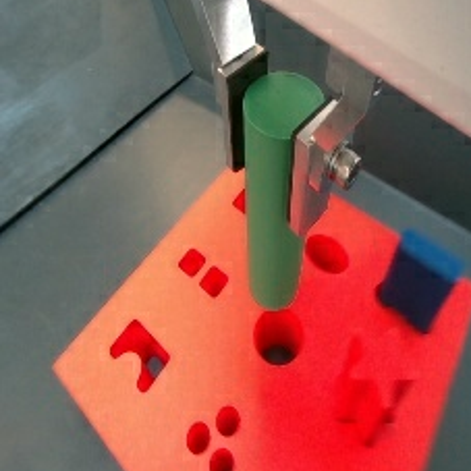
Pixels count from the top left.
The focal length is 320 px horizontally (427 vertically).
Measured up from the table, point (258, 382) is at 50 mm.
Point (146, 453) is 50 mm above the table.
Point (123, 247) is 0 mm above the table.
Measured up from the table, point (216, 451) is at 49 mm.
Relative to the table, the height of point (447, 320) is 50 mm.
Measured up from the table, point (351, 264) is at 50 mm.
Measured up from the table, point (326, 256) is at 32 mm.
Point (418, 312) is 65 mm above the table.
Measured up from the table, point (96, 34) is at 68 mm.
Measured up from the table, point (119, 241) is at 0 mm.
